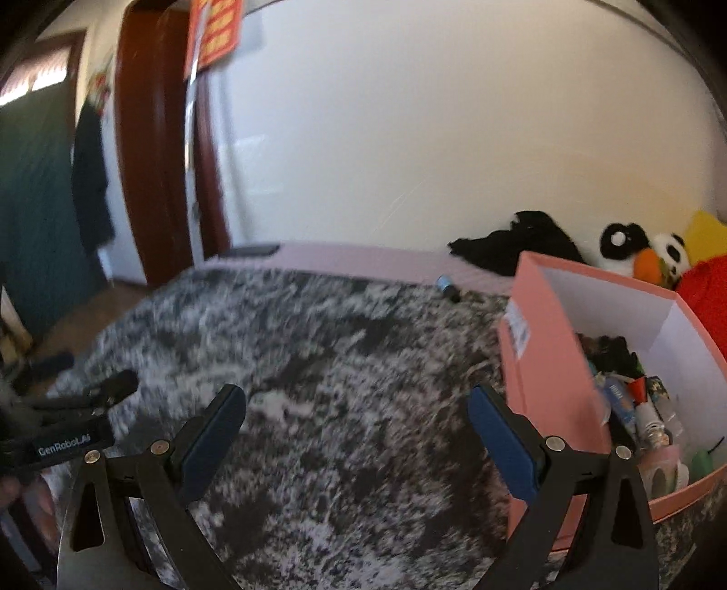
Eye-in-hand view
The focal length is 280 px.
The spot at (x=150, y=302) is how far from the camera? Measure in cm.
51.6 cm.
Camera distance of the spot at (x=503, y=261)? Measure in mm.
563 mm.
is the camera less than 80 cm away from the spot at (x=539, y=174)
Yep.
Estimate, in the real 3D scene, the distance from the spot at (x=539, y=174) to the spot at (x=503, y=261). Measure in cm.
25.0 cm.
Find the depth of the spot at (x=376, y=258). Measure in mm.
625 mm.
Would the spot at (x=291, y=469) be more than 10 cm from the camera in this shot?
Yep.
